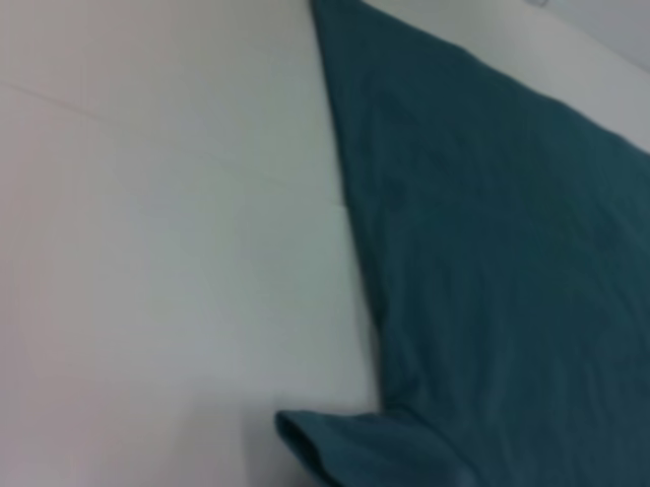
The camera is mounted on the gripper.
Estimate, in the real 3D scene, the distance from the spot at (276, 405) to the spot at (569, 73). 26.1 in.
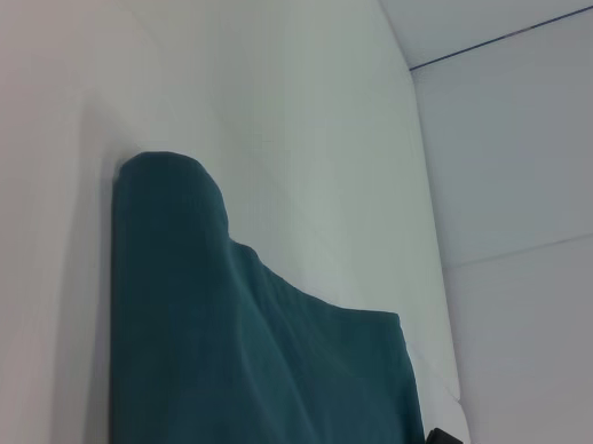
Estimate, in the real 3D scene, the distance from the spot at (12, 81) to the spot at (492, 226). 32.9 in.
